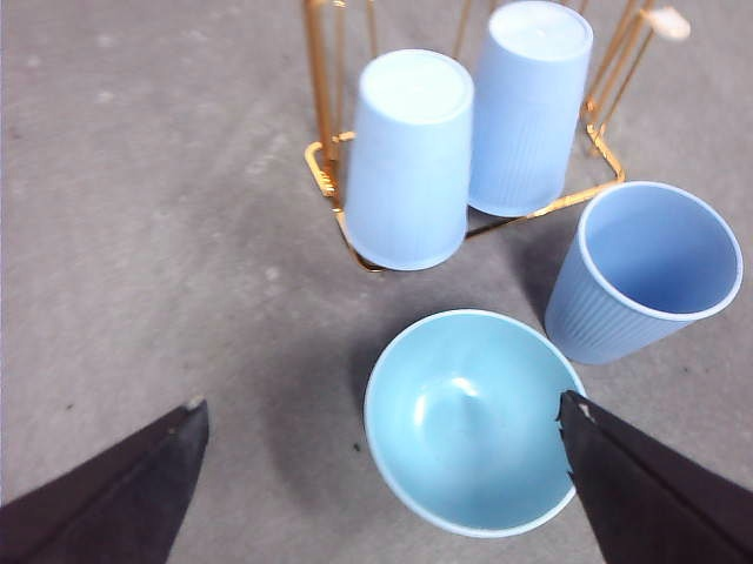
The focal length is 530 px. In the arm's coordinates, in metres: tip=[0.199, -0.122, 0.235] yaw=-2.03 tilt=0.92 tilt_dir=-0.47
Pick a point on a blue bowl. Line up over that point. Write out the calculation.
Blue bowl: at (466, 387)
Where the gripper would land: (384, 535)
Gap right in the picture ~ 0.053 m
Gap up in the picture ~ 0.083 m
Picture right, in the arm's axes = (cos(yaw), sin(yaw)) = (cos(-2.03), sin(-2.03)) = (-0.443, -0.896)
Picture up, in the arm's axes = (-sin(yaw), cos(yaw)) = (0.896, -0.443)
Move = gap right * picture right + gap up * picture up = 0.053 * (-0.443, -0.896) + 0.083 * (0.896, -0.443) = (0.051, -0.084) m
Goal = tip + move = (0.199, -0.122) + (0.051, -0.084) = (0.250, -0.206) m
Distance to move = sqrt(0.051**2 + (-0.084)**2) = 0.098 m
Lined up before the move (within 0.02 m)? 0.098 >= 0.02, so no
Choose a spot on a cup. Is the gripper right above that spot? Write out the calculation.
Cup: at (652, 264)
Where the gripper would land: (384, 535)
Gap right in the picture ~ 0.164 m
Gap up in the picture ~ 0.142 m
Picture right, in the arm's axes = (cos(yaw), sin(yaw)) = (cos(-2.03), sin(-2.03)) = (-0.443, -0.896)
Picture up, in the arm's axes = (-sin(yaw), cos(yaw)) = (0.896, -0.443)
Move = gap right * picture right + gap up * picture up = 0.164 * (-0.443, -0.896) + 0.142 * (0.896, -0.443) = (0.055, -0.210) m
Goal = tip + move = (0.199, -0.122) + (0.055, -0.210) = (0.254, -0.332) m
Distance to move = sqrt(0.055**2 + (-0.210)**2) = 0.217 m
Lined up (within 0.02 m)? 0.217 >= 0.02, so no
